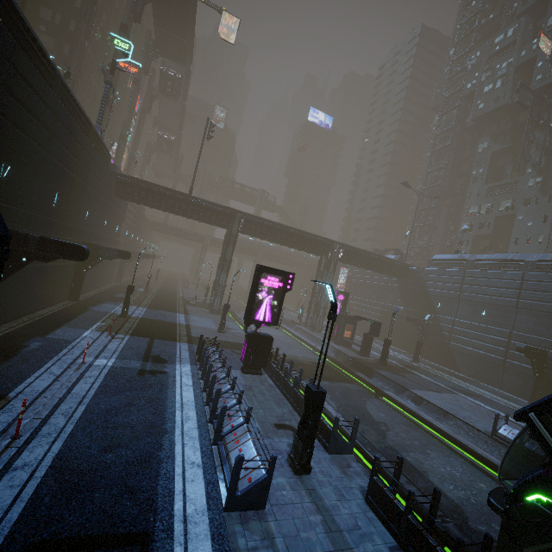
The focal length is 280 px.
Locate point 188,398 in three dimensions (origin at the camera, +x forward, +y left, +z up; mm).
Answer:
(11008, 3492, -4902)

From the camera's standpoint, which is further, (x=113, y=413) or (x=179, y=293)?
(x=179, y=293)

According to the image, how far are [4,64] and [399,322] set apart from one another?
144ft

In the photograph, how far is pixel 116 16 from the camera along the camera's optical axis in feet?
155

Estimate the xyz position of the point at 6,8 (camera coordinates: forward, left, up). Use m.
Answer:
(10.20, 9.96, 9.90)

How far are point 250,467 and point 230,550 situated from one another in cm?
140

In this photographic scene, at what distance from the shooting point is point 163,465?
7.23 metres

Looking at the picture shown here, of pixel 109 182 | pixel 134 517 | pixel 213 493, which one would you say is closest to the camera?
pixel 134 517

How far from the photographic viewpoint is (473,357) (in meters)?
30.3

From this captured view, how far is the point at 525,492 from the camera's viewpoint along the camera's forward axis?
19.0 feet

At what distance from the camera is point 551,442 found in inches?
217

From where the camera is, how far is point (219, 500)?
21.5 ft

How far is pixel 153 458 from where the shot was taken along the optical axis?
738 centimetres

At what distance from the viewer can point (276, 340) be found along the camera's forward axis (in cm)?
3117

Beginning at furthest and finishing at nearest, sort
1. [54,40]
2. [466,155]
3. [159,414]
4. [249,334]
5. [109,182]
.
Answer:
[466,155], [54,40], [109,182], [249,334], [159,414]

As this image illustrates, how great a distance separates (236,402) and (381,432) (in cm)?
913

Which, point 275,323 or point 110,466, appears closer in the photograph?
point 110,466

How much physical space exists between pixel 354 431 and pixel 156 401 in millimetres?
7307

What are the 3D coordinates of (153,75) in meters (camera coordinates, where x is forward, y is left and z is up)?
(52.12, 23.05, 37.87)

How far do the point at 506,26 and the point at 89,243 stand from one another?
78067mm

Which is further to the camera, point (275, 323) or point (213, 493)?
point (275, 323)

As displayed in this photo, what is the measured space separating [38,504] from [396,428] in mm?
15708

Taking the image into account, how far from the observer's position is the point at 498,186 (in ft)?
153
